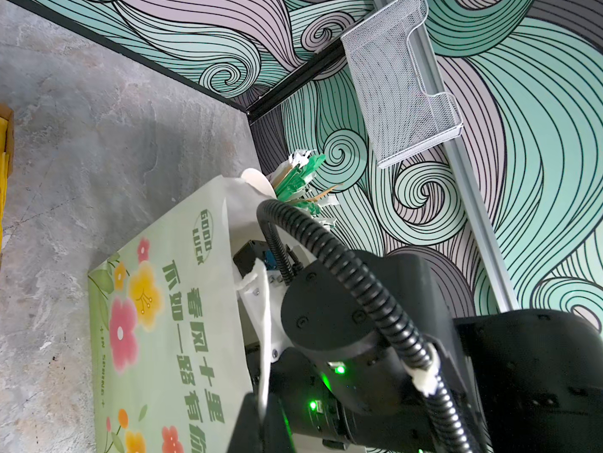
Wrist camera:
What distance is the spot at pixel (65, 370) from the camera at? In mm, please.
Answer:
269 millimeters
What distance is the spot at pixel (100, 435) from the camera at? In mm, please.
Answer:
267 millimeters
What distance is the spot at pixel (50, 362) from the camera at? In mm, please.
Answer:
260 millimeters
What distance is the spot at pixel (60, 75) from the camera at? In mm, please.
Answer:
368 millimeters
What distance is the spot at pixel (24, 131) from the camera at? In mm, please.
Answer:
306 millimeters
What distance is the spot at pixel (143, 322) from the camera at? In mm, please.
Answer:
233 millimeters
